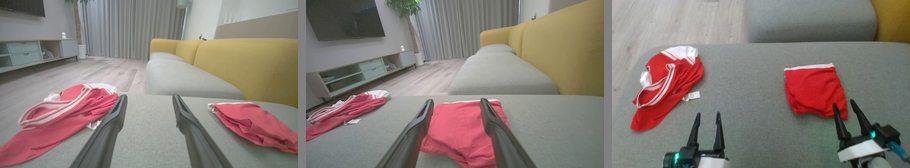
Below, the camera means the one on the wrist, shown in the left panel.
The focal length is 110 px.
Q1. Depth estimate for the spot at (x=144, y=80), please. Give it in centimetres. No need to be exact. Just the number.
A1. 183

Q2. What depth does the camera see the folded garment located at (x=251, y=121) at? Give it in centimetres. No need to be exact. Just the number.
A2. 23

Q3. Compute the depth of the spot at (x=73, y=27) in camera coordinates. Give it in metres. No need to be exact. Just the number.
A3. 2.86

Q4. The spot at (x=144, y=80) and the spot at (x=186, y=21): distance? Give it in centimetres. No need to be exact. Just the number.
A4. 242

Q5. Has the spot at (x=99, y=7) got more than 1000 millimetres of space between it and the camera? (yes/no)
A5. yes

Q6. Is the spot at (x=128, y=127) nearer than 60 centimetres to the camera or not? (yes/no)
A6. yes

